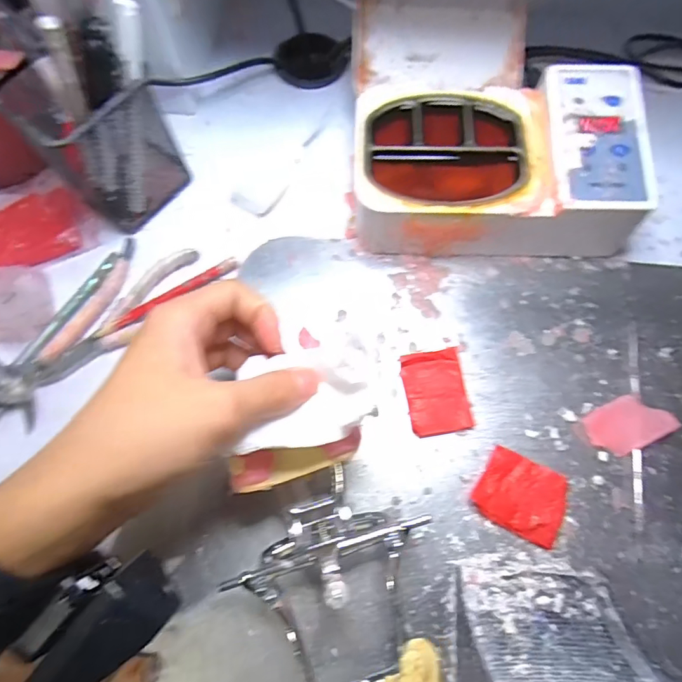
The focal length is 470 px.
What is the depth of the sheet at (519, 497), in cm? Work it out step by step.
Edge pixels: (479, 477), (563, 521)
True size: about 5.6 cm
Apparent size = sqrt((563 - 479)^2 + (521 - 477)^2) = 95 px
Depth = focal length * true size / apparent size = 470 * 5.6 / 95 = 27.7 cm
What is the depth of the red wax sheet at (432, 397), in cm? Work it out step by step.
Edge pixels: (427, 351), (446, 434)
True size: about 5.4 cm
Apparent size = sqrt((446 - 427)^2 + (434 - 351)^2) = 85 px
Depth = focal length * true size / apparent size = 470 * 5.4 / 85 = 29.9 cm
